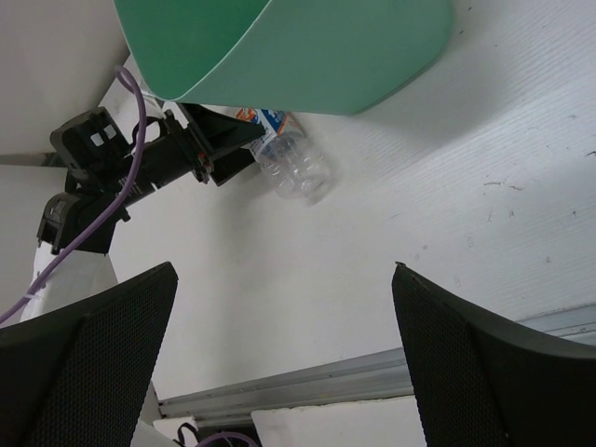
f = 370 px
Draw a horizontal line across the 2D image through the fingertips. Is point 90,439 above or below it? Below.
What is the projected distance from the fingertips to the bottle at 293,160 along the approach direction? 33.2 centimetres.
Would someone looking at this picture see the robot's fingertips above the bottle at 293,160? No.
